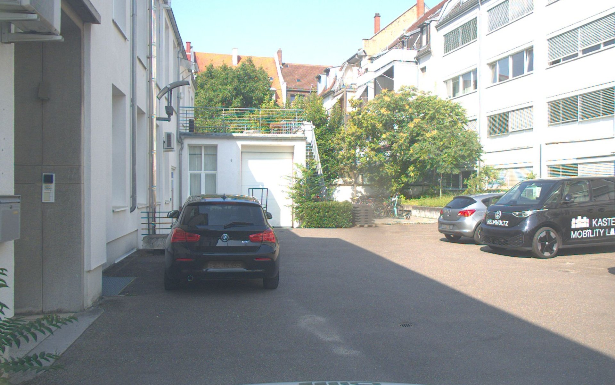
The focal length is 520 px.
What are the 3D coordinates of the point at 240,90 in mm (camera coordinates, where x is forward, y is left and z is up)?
(52708, 7319, 9562)

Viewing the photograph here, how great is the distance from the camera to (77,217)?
6340mm

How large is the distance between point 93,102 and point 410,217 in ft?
72.8

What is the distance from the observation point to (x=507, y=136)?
2997cm

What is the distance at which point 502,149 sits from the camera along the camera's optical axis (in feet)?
99.9

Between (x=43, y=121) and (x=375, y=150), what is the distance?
27.2 meters

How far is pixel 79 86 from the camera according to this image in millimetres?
6275

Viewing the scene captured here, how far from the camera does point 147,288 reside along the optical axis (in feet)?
26.5

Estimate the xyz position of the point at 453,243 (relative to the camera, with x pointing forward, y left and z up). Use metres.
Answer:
(15.72, -4.27, -1.55)

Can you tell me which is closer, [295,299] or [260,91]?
[295,299]

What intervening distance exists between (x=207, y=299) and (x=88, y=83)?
3.18m

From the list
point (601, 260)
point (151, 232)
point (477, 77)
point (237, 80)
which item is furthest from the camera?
point (237, 80)

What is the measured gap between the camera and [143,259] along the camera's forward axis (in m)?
11.3

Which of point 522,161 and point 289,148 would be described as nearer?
point 289,148

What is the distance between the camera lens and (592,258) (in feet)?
40.0

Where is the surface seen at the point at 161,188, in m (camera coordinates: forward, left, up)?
(17.04, 4.98, 0.02)

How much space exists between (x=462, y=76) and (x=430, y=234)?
18.9 metres

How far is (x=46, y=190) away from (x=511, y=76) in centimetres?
2823

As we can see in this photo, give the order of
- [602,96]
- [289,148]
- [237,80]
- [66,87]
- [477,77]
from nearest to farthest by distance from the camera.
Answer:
[66,87] → [289,148] → [602,96] → [477,77] → [237,80]

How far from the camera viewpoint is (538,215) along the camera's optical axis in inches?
489

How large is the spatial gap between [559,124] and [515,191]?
14.4 meters

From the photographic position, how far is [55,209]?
6209mm

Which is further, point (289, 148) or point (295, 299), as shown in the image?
point (289, 148)
